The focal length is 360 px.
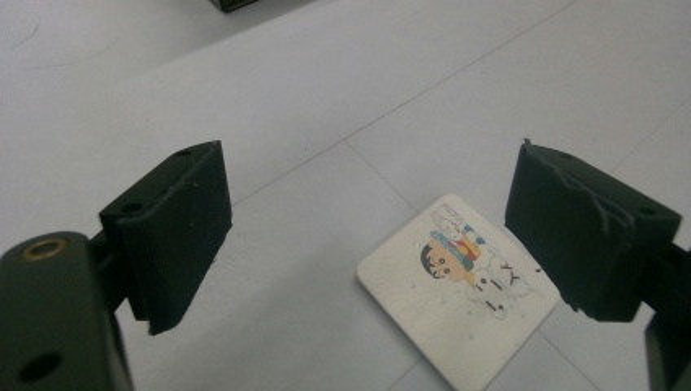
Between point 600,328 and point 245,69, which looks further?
point 245,69

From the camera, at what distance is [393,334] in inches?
4.88

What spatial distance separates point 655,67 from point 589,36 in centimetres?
4.1

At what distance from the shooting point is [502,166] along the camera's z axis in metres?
0.166

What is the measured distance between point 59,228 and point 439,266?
0.153m

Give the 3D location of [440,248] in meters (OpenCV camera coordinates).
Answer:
(0.037, 0.020, 0.137)

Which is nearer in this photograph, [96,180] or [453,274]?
[453,274]

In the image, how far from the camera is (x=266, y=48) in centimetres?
20.8

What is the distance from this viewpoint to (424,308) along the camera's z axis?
4.90 inches

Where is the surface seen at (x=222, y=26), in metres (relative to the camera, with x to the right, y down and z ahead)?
(-0.076, -0.105, 0.219)

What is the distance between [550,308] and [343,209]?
0.282 ft

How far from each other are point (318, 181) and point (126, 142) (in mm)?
95

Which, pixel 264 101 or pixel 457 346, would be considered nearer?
pixel 457 346

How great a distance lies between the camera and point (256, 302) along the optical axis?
0.129 metres

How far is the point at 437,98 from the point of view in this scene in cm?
18.9

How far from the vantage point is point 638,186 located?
6.37 inches

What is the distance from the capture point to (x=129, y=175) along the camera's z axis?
15.8 cm

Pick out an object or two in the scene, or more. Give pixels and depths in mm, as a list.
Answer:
- small white card [455,289]: 128 mm
